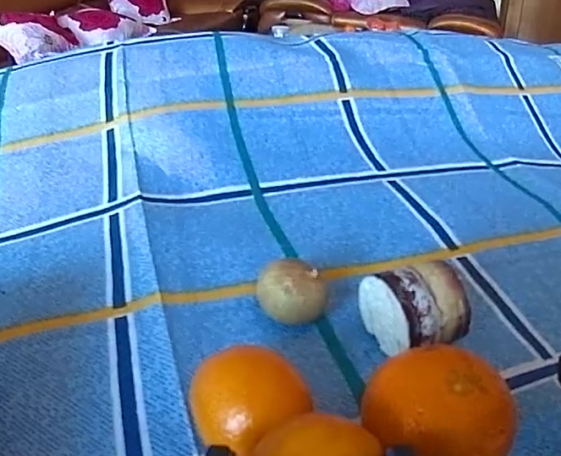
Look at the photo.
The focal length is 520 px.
What's the depth of point (x=131, y=308) in this frame? Answer in centimeters. Round it.

About 20cm.

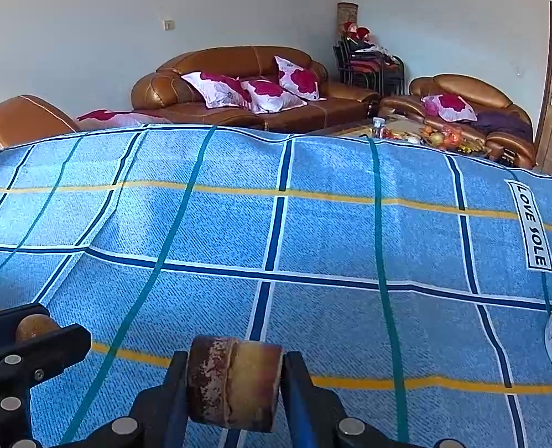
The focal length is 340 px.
What's the depth of point (x=222, y=239) in this frame? Answer in centimeters. Round it.

About 25cm.

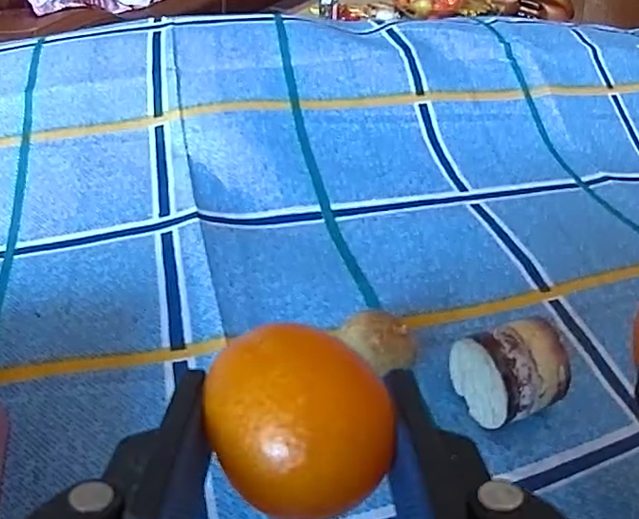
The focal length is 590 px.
What's the depth of point (x=258, y=456) in this frame? Answer in centimeters. Round it.

About 9cm.

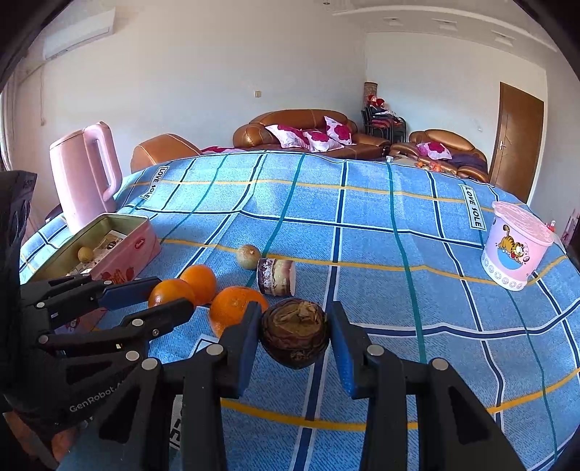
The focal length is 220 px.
What's the depth of point (x=221, y=64) in this frame? Answer in centimeters. Round it.

About 173cm.

